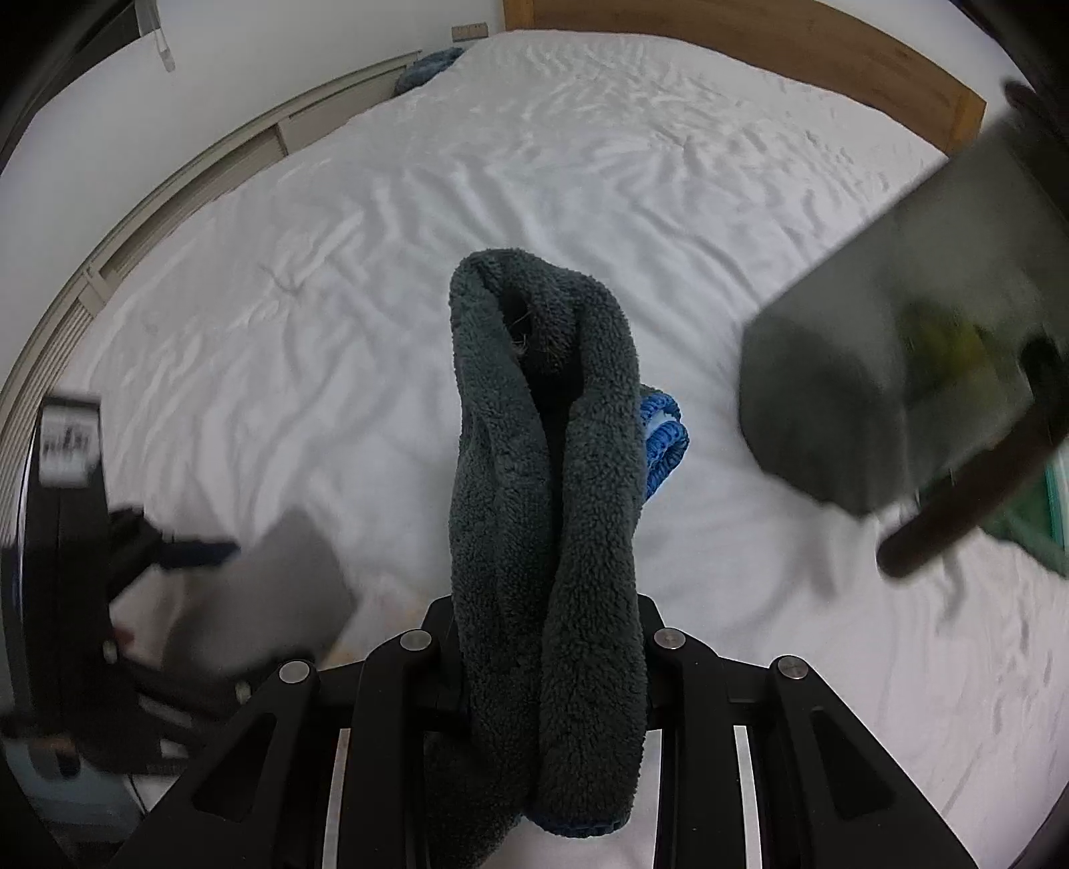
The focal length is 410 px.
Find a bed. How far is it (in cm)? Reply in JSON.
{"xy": [335, 280], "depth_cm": 18.6}
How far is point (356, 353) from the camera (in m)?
0.179
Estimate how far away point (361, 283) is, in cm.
18.7
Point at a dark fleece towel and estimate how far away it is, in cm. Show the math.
Pixel: (540, 482)
Edges: (451, 557), (634, 567)
Apparent size = √((634 − 451)² + (567 − 557)²) = 183 px
True size ≈ 3.3 cm
Distance from the camera = focal length × true size / apparent size = 410 × 3.3 / 183 = 7.4 cm
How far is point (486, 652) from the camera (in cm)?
6.5
